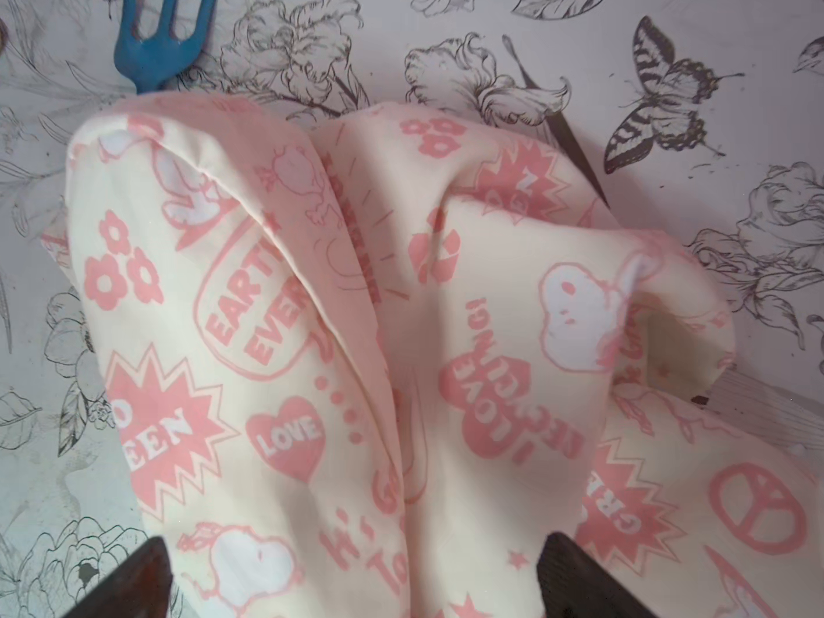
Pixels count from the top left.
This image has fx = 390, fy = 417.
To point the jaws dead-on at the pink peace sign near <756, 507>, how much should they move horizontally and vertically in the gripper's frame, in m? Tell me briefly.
You'd move 0.159 m to the right and 0.038 m down.
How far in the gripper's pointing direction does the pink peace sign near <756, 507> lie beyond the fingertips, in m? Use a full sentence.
Along the gripper's pointing direction, the pink peace sign near <756, 507> lies ahead of the fingertips by 0.050 m.
